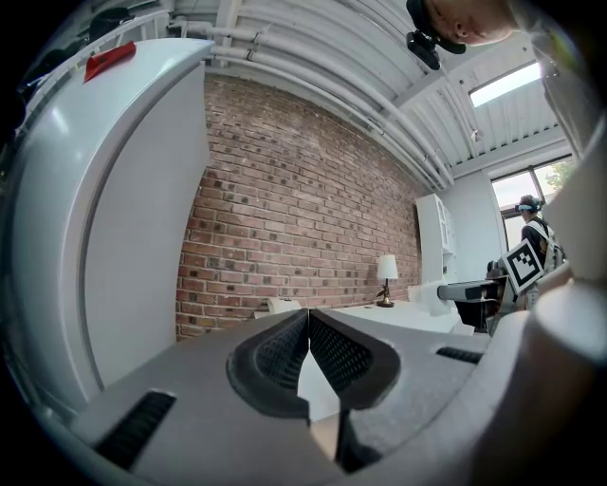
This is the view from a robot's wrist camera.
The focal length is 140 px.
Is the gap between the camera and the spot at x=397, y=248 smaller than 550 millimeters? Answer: No.
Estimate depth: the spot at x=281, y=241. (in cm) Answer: Around 77.7 centimeters.
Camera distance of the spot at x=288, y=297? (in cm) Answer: Estimated at 75.4 centimeters.
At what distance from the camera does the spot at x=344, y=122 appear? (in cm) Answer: I'd estimate 121.3 centimeters.
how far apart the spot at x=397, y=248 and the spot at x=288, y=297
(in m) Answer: Approximately 1.147 meters.
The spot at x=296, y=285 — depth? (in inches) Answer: Roughly 30.8 inches from the viewpoint.
